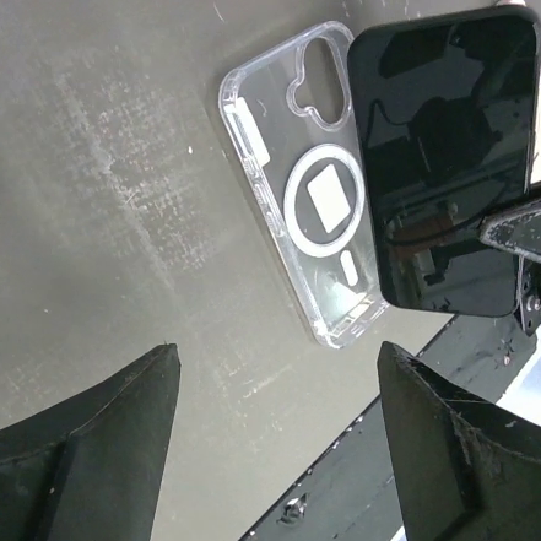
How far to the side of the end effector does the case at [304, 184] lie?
1.3 cm right
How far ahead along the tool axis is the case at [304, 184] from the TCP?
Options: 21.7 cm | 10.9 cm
10.9 cm
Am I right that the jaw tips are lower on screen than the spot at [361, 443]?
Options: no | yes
no
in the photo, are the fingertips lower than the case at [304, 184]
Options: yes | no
yes
